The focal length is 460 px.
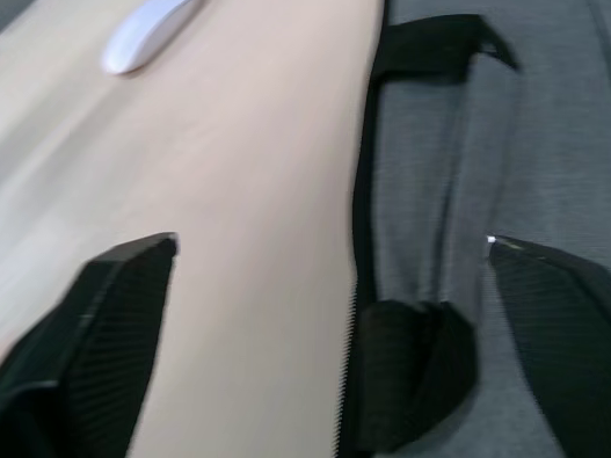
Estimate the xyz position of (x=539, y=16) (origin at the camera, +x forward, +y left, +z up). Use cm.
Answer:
(19.3, -10.0, 9.1)

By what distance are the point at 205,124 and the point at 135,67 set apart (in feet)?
0.435

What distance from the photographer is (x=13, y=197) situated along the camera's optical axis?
13.71 inches

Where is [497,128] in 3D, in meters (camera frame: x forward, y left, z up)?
(0.171, -0.072, 0.038)

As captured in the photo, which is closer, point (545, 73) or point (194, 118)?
point (545, 73)

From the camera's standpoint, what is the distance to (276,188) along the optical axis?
0.241 meters

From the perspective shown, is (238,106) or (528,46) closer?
(528,46)

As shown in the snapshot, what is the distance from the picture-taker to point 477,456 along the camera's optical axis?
0.391ft

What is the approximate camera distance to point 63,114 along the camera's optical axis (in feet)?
1.272

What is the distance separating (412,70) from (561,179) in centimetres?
7.6

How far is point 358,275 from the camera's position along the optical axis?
0.163 metres

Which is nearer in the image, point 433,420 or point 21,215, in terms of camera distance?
point 433,420

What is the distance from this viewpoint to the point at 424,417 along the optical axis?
0.120 metres

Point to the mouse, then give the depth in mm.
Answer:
(153, 28), 394 mm

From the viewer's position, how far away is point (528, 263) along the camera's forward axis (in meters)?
0.087

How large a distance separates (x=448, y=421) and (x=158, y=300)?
0.086m

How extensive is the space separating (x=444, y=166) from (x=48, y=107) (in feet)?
1.260

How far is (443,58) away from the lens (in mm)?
184
